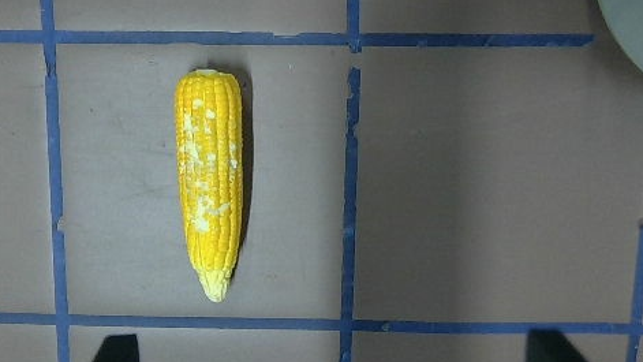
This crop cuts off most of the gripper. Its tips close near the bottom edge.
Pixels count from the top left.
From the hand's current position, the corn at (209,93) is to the left.
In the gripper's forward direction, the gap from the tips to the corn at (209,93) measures 0.313 m.
